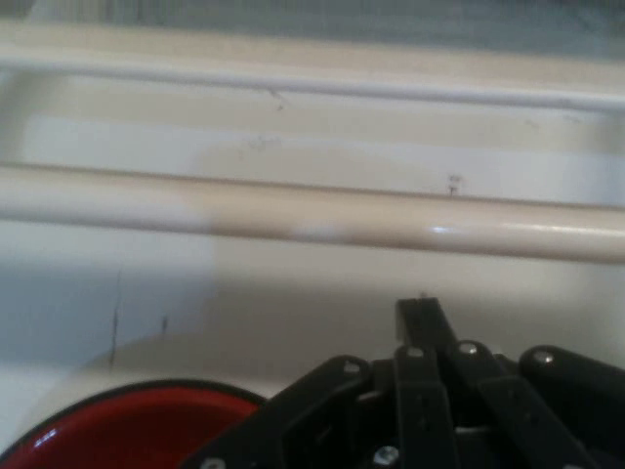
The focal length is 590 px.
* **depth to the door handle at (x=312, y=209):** 17.1 cm
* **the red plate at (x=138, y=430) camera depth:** 22.5 cm
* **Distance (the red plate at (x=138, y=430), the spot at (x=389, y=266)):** 14.7 cm
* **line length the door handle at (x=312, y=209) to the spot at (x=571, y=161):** 23.1 cm
